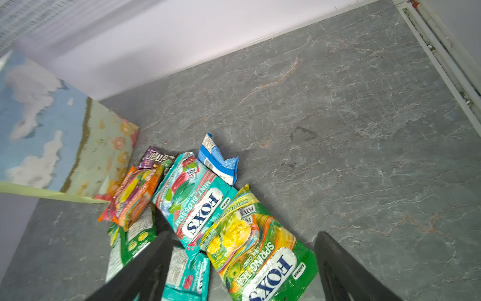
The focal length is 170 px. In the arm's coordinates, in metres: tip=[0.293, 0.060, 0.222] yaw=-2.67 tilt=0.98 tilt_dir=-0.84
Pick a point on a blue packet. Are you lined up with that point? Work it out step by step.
Blue packet: pixel (224, 167)
Where the gripper would land if lowered straight down: (286, 240)
Error right in the image: about -0.104 m
Error up in the image: about 0.116 m
Image right, in the arm's axes = (cos(yaw), sin(yaw)) = (cos(-2.67), sin(-2.67)) = (-0.891, -0.454)
Image up, in the arm's axes = (-sin(yaw), cos(yaw)) = (0.454, -0.891)
Move = error right * image right + error up * image up = -0.104 * (-0.891, -0.454) + 0.116 * (0.454, -0.891) = (0.145, -0.056) m
New position = tip + move = (0.293, 0.060) + (0.145, -0.056) = (0.438, 0.004) m
Distance to move = sqrt(0.145^2 + (-0.056)^2) = 0.155 m
Lined up (within 0.02 m)? 0.155 >= 0.02, so no
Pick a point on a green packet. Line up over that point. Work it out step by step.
Green packet: pixel (264, 265)
Where the gripper would land if lowered straight down: (286, 240)
Error right in the image: about -0.034 m
Error up in the image: about -0.029 m
Image right, in the arm's axes = (cos(yaw), sin(yaw)) = (cos(-2.67), sin(-2.67)) = (-0.891, -0.454)
Image up, in the arm's axes = (-sin(yaw), cos(yaw)) = (0.454, -0.891)
Move = error right * image right + error up * image up = -0.034 * (-0.891, -0.454) + (-0.029) * (0.454, -0.891) = (0.017, 0.041) m
New position = tip + move = (0.293, 0.060) + (0.017, 0.041) = (0.310, 0.101) m
Distance to move = sqrt(0.017^2 + 0.041^2) = 0.044 m
Already lined up (within 0.02 m)? 0.044 >= 0.02, so no
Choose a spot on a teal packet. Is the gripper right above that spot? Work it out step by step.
Teal packet: pixel (193, 196)
Where the gripper would land if lowered straight down: (286, 240)
Error right in the image: about -0.170 m
Error up in the image: about 0.070 m
Image right, in the arm's axes = (cos(yaw), sin(yaw)) = (cos(-2.67), sin(-2.67)) = (-0.891, -0.454)
Image up, in the arm's axes = (-sin(yaw), cos(yaw)) = (0.454, -0.891)
Move = error right * image right + error up * image up = -0.170 * (-0.891, -0.454) + 0.070 * (0.454, -0.891) = (0.183, 0.015) m
New position = tip + move = (0.293, 0.060) + (0.183, 0.015) = (0.476, 0.075) m
Distance to move = sqrt(0.183^2 + 0.015^2) = 0.184 m
Lined up (within 0.02 m)? 0.184 >= 0.02, so no
